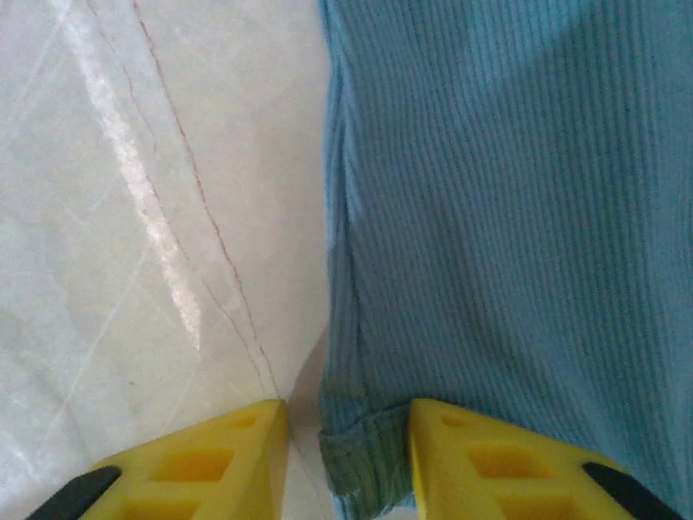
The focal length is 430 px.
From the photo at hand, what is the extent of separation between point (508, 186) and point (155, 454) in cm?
7.9

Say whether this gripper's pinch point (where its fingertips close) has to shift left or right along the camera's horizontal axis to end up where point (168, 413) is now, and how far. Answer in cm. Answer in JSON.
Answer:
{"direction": "left", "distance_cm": 3.9}

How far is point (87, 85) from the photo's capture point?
0.077 m

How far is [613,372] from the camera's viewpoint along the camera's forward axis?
0.087 metres

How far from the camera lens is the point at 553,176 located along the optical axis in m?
0.082

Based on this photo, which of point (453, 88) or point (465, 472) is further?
point (453, 88)

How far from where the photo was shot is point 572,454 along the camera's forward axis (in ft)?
0.213

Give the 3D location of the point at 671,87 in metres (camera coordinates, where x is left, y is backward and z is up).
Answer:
(-0.060, -0.077, 0.032)

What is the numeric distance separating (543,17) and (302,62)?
0.144ft

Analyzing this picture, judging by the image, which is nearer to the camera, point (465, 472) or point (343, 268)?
point (465, 472)

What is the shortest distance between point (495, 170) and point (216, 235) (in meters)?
0.056

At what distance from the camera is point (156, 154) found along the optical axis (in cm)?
8.0

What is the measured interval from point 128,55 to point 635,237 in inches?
3.92

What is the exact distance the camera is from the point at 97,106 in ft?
0.254

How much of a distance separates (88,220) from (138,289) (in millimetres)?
16

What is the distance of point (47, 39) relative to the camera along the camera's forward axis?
0.075 meters

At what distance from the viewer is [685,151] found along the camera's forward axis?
0.265 feet

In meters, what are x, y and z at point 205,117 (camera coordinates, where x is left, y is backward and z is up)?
(0.025, -0.079, 0.027)

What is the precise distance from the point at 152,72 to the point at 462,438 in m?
0.084

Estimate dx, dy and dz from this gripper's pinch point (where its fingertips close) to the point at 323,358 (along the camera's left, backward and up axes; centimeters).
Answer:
(0.5, 0.2, 1.5)

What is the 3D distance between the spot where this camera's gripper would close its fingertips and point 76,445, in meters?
0.061

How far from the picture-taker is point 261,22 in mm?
75

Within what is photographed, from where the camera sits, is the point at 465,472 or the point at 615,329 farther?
the point at 615,329

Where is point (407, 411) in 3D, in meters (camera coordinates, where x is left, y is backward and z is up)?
(-0.014, -0.089, -0.031)
